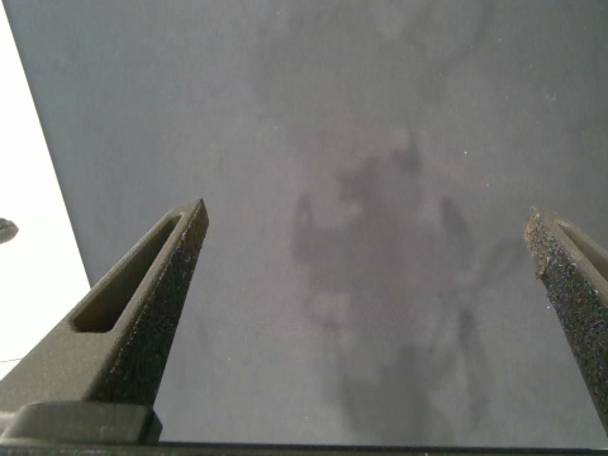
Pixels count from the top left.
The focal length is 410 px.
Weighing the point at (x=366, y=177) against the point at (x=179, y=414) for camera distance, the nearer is the point at (x=366, y=177).
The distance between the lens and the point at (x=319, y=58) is 29.4 centimetres.
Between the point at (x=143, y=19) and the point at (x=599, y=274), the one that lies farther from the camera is the point at (x=143, y=19).
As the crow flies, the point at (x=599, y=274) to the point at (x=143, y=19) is 33.4 centimetres.
